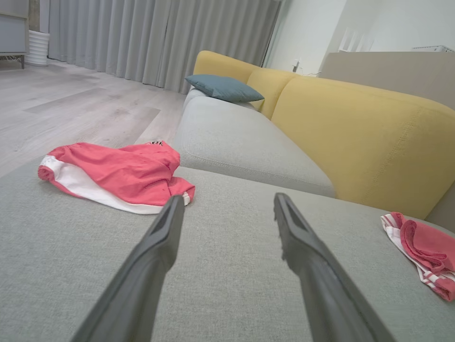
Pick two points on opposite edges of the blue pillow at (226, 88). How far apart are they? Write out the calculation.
True size ≈ 64.7 cm
Edge pixels: (185, 79), (263, 97)
Size in pixels = √((263 - 185)² + (97 - 79)²) = 80 px
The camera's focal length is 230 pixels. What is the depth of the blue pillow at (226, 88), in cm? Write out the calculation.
Distance = focal length · true size / size in pixels = 230 · 64.7 / 80 = 186.0 cm
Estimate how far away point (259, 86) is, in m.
2.163
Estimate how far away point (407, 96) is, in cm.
74.2
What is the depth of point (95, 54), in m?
3.239
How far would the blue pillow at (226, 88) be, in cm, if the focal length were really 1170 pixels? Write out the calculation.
Distance = focal length · true size / size in pixels = 1170 · 64.7 / 80 = 946.2 cm
